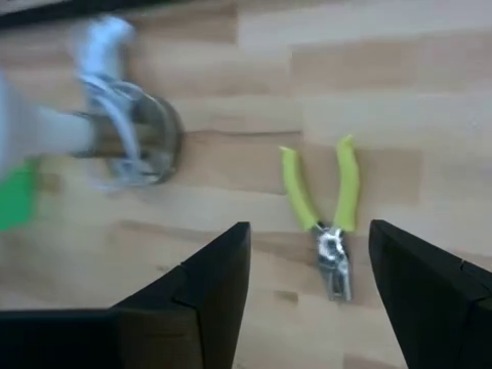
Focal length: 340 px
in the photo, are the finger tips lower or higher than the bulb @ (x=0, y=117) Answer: lower
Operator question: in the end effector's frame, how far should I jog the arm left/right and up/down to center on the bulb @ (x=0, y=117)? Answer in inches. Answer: 7.1in to the left, then 1.0in up
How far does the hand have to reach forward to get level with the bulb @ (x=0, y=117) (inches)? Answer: ~4.1in
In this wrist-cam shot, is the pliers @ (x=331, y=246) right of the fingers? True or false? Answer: true
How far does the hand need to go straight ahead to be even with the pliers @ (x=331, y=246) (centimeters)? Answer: ~15.3cm
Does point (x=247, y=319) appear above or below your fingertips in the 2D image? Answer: below
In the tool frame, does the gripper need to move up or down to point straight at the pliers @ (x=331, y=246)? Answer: down
